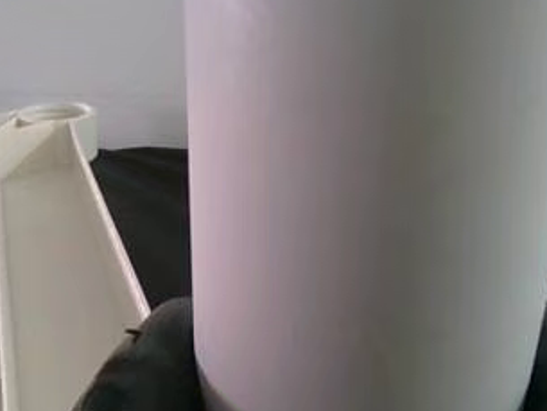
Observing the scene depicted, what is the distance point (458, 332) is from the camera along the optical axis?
0.061 metres

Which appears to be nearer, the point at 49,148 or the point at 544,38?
the point at 544,38

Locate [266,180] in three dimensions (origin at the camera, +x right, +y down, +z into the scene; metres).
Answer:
(-0.001, -0.002, 0.061)

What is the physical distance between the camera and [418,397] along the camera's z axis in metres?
0.062

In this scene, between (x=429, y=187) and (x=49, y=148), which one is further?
(x=49, y=148)

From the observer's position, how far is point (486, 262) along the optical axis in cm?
6.0

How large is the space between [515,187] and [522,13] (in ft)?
0.044

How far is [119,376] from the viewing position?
2.75 inches

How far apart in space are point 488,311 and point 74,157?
371 mm

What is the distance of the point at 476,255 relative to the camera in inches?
2.35

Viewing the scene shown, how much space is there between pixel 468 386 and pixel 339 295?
0.015 m

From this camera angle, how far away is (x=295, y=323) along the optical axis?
0.202 feet

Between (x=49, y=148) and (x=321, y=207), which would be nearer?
(x=321, y=207)

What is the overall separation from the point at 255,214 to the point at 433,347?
19 mm

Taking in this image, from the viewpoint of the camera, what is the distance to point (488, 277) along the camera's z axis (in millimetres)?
61

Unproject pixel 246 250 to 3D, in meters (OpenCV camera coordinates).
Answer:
(-0.002, 0.004, 0.063)

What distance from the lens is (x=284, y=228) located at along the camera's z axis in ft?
0.198

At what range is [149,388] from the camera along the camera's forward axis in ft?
0.223

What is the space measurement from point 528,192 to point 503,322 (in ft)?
0.037

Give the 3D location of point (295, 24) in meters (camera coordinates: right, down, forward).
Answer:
(0.002, -0.014, 0.058)

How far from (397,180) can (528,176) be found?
0.011 metres
